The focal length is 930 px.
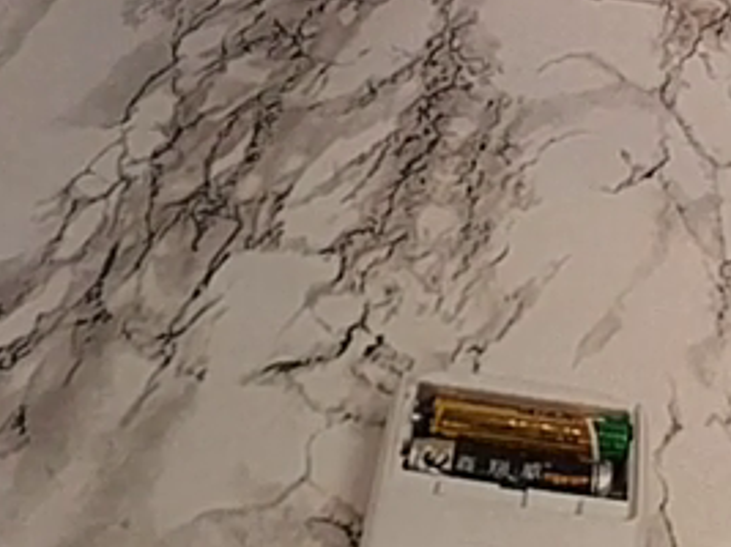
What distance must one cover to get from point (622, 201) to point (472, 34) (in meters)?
0.092

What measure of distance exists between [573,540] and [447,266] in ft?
0.293

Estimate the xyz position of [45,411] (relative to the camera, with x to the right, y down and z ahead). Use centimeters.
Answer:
(-7.4, 3.2, 20.4)

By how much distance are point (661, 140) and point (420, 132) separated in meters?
0.074

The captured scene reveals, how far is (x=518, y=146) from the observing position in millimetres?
268

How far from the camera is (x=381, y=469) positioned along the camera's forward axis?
177 mm

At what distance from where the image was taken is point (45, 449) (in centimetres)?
19.7

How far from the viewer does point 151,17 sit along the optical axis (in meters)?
0.321

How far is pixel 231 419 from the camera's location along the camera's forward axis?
203 mm

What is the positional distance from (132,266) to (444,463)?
0.336 ft

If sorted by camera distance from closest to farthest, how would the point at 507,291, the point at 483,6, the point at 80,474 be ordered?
the point at 80,474, the point at 507,291, the point at 483,6

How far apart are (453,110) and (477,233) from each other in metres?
0.054

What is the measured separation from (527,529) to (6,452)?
0.116m

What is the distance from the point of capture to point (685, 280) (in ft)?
0.757

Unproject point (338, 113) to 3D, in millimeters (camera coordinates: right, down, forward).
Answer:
(-8, -49, 279)

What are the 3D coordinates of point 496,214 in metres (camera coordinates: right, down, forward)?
(0.035, -0.016, 0.248)

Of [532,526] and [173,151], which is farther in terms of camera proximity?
[173,151]

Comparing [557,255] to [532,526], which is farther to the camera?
[557,255]

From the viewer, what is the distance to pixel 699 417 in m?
0.202

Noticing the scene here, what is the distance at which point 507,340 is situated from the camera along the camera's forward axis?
0.219 meters

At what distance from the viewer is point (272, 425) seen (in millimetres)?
202

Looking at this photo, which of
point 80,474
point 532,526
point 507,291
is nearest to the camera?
point 532,526

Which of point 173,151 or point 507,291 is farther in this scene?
point 173,151
